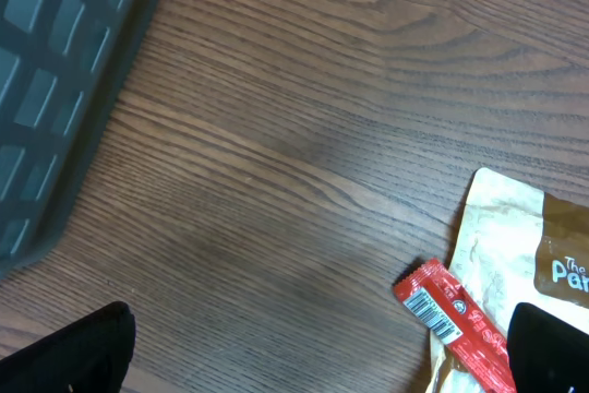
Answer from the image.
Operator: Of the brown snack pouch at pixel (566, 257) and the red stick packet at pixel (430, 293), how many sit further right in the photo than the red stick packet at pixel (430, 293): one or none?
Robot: one
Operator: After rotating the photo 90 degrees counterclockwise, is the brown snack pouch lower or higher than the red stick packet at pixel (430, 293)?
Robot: higher
